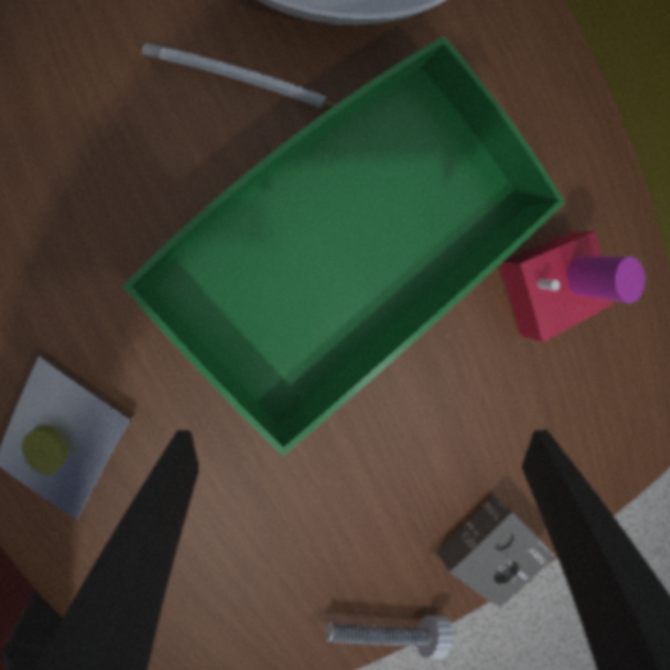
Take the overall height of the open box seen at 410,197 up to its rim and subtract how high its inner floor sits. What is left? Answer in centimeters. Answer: 3.7
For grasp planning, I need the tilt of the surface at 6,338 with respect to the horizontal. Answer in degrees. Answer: 0
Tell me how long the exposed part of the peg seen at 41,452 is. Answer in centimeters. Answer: 1.0
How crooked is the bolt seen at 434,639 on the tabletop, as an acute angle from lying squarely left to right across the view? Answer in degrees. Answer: 18
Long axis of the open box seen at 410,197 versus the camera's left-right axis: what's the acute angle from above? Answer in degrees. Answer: 40
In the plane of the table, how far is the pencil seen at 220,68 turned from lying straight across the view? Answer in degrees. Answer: 20
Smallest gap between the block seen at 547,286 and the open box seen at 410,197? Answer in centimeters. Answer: 1.4
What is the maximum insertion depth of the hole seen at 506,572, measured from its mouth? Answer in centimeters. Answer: 1.0
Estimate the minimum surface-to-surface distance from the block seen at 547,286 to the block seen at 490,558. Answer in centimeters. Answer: 12.1
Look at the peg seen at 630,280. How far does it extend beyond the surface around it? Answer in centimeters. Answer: 4.6
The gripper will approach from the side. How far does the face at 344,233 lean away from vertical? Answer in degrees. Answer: 90
